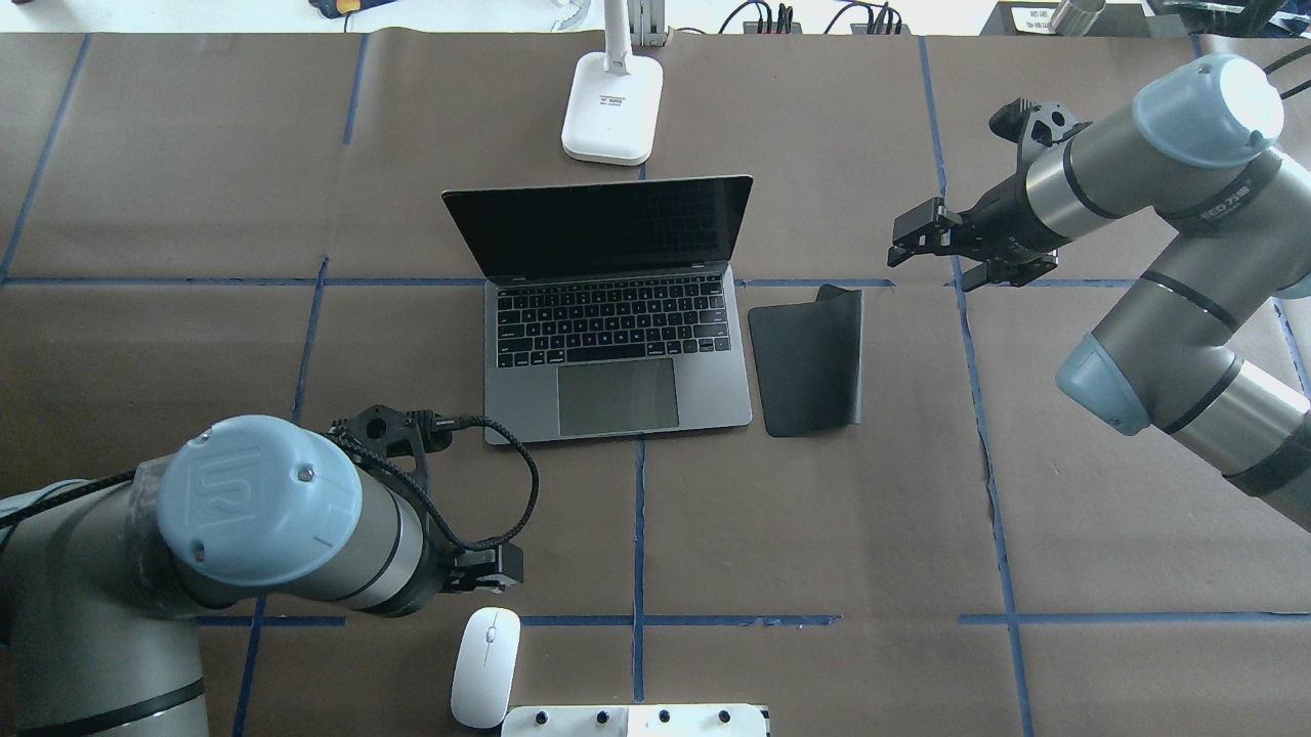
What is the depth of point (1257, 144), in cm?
45.6
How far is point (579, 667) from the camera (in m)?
0.739
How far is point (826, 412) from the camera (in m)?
0.827
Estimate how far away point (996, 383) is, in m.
0.855
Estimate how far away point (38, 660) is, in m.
0.325
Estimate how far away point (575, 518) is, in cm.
79.3
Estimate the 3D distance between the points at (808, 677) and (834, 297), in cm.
43.8
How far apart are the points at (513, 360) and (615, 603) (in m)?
0.302
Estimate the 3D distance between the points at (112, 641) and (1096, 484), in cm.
89.6
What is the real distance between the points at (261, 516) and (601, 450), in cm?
51.9
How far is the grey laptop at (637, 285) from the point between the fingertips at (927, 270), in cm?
33.7
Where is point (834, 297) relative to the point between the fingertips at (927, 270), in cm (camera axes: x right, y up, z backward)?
-6.7, -1.5, -12.9
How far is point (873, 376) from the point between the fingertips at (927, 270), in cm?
15.2
